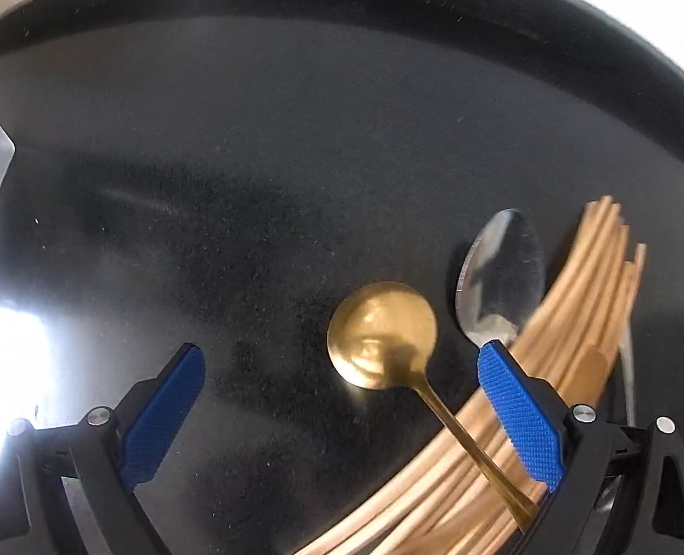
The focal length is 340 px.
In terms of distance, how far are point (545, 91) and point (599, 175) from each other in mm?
79

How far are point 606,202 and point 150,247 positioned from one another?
300 mm

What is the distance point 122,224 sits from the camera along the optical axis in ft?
0.491

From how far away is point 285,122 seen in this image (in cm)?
17.0

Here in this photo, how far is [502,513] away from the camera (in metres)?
0.133

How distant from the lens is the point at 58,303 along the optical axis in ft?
0.449

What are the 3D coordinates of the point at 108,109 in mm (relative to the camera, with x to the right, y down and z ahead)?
(-155, -109, 162)

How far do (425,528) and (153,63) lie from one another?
0.330 meters

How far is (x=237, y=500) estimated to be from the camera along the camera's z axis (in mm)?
131

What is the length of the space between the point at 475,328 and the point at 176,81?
23.1 cm

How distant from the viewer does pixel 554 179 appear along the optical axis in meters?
0.184

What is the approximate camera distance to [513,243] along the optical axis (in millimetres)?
169

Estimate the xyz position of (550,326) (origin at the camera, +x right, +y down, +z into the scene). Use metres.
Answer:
(0.117, 0.029, 0.162)

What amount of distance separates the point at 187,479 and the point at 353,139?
197mm

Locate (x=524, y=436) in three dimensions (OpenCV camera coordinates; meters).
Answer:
(0.051, 0.045, 0.077)

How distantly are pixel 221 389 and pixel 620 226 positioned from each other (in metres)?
0.281

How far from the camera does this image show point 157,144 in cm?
16.0

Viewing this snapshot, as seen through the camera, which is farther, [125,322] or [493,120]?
[493,120]

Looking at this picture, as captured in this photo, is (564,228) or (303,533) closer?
(303,533)

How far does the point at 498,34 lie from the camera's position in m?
0.213
